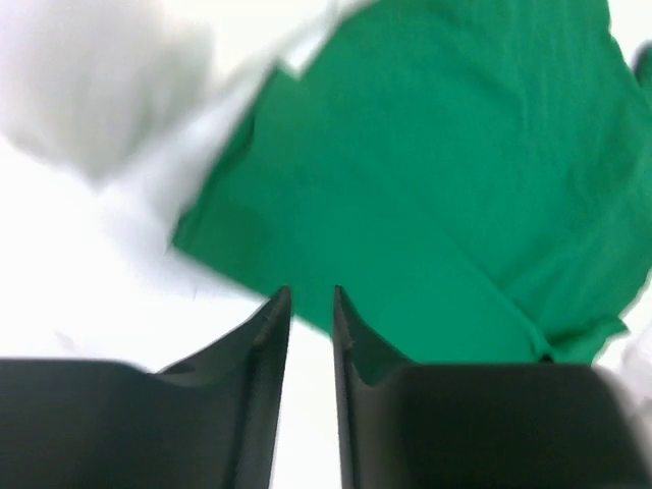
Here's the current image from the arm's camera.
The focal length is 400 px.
> Pulling the blurred pale mass at column 92, row 92 to centre it in the picture: is the trailing edge its right or left side?
Left
> If a right-to-left scan line sweeps across the photo, does it pass the gripper after or before the blurred pale mass at column 92, row 92?
Before
